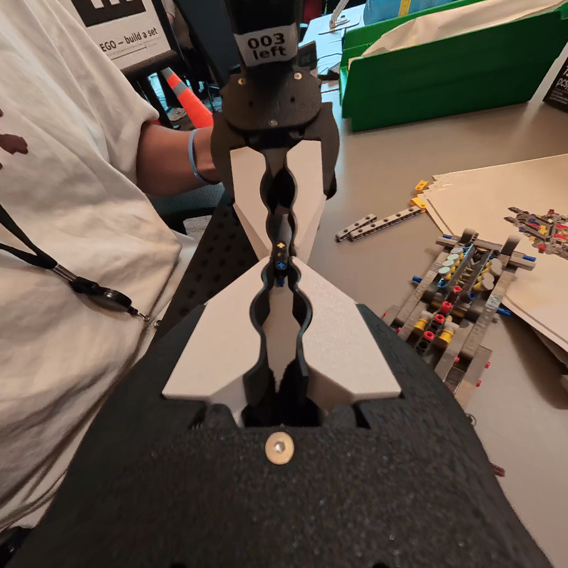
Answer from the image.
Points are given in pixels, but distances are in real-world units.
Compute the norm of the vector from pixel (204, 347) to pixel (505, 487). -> It's about 18.8 cm.
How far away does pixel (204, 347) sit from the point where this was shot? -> Somewhere near 7.7 cm.
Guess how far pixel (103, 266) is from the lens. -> The depth is 22.2 cm.
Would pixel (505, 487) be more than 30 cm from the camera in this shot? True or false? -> false
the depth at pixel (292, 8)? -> I'd say 13.3 cm.
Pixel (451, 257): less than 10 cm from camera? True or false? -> false
